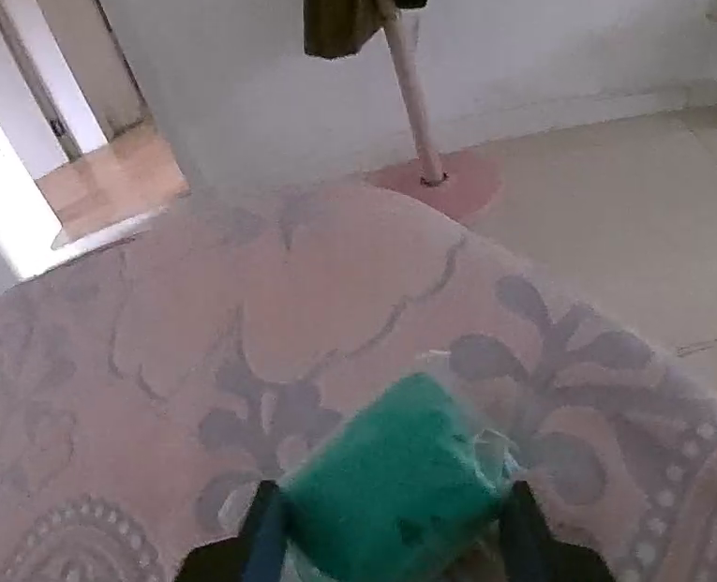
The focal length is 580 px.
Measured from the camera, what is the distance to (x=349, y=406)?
0.532 feet

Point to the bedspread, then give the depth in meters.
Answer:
[25,455], 0.196 meters

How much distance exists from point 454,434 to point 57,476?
15.0 cm

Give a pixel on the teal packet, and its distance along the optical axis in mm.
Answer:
[400,493], 109 mm

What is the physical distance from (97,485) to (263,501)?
96 millimetres

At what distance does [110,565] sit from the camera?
0.149 m

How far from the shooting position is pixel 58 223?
2210 millimetres

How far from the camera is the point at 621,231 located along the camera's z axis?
3.980 feet

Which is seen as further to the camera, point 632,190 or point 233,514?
point 632,190

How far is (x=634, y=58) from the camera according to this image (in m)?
1.436

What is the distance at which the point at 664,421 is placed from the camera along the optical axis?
12.8cm

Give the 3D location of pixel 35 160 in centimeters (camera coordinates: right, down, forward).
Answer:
(-168.2, -72.1, 262.9)

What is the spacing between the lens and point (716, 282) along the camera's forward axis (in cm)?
103.3

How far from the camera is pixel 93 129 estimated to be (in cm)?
275.7

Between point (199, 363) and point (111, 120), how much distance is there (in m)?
3.102

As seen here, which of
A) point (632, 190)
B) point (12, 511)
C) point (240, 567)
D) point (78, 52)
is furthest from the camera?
point (78, 52)

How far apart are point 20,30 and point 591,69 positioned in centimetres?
256.8

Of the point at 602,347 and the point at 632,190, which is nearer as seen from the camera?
the point at 602,347

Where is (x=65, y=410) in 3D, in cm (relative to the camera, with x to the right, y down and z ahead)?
(-11.8, 4.4, 20.6)
